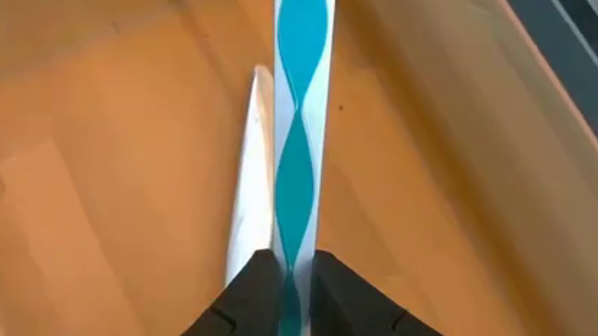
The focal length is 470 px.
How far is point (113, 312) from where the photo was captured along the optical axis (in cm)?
15.6

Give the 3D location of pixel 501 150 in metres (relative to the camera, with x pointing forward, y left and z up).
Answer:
(0.161, -0.066, 0.006)

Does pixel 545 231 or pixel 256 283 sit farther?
pixel 545 231

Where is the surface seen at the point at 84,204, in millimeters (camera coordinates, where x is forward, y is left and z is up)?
(164, 79, -13)

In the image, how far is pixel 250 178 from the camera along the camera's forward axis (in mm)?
173

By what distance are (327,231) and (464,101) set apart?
0.217ft

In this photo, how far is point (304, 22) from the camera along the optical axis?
9.8cm

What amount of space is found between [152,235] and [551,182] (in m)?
0.132

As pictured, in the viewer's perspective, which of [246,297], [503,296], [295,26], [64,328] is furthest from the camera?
[503,296]

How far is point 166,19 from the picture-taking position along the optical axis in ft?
0.611

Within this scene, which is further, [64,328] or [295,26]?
[64,328]

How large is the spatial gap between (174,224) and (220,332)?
109 mm

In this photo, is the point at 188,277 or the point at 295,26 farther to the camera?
the point at 188,277

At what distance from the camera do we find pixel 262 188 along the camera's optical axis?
0.173 meters

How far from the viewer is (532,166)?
153 millimetres

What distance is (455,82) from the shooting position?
6.58 inches

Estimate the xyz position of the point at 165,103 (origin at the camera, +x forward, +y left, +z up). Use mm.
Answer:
(179, 52, 25)

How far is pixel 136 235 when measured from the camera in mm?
165

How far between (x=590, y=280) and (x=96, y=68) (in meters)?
0.186

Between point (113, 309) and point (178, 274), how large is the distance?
2.5 centimetres

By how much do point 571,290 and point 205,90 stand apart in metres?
0.146

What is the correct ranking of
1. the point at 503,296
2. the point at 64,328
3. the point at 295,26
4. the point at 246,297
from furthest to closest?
the point at 503,296
the point at 64,328
the point at 295,26
the point at 246,297

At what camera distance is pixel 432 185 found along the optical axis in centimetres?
18.6
